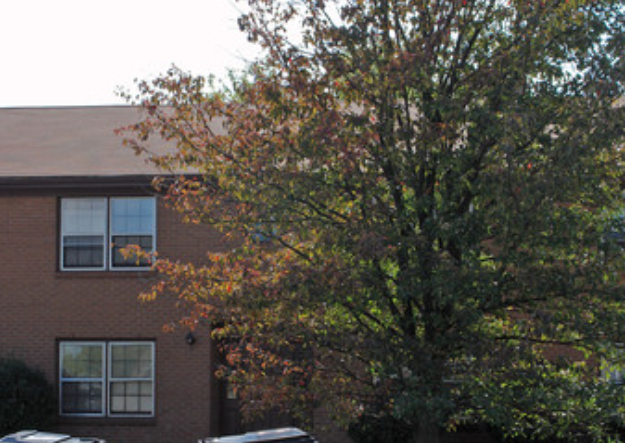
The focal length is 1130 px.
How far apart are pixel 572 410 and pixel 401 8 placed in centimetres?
585

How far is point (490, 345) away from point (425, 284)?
126 centimetres

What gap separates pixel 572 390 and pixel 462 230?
2.82 meters

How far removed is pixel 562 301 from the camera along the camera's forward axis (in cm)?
1471

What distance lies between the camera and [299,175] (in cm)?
1443

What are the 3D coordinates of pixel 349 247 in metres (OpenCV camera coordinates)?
(0.48, 0.34, 14.57)

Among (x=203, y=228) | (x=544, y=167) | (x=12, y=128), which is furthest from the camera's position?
(x=12, y=128)

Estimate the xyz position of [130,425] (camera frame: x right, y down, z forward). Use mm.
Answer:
(-3509, 3937, 21486)

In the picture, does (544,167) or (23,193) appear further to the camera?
(23,193)

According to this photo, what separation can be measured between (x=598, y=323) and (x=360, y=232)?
131 inches

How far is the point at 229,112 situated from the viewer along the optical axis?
617 inches

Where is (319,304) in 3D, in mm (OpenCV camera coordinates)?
(99, 1115, 14983)

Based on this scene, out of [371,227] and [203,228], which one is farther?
[203,228]

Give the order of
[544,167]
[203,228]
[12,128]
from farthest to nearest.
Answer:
[12,128], [203,228], [544,167]

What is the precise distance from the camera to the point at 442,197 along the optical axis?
15212 millimetres

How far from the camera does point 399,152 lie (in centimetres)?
1472

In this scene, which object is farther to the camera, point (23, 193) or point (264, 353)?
point (23, 193)

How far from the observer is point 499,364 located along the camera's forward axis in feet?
47.0

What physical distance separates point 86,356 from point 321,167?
30.2 feet

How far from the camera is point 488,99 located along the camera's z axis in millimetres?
14679

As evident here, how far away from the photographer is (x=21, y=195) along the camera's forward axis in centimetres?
2224

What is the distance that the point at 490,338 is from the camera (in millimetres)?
14806

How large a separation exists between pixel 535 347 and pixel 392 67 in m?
4.27
